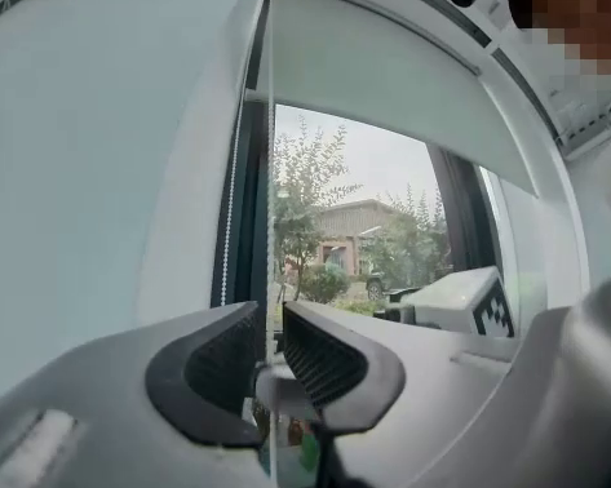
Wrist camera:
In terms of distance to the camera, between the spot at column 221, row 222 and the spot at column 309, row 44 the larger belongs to the spot at column 309, row 44.
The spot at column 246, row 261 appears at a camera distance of 31.7 cm.
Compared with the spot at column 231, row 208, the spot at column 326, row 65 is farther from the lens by 5.2 cm.
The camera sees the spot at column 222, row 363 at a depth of 7.3 cm.
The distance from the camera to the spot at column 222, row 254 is 26.7 cm.
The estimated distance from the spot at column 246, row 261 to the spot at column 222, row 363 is 25.4 cm.
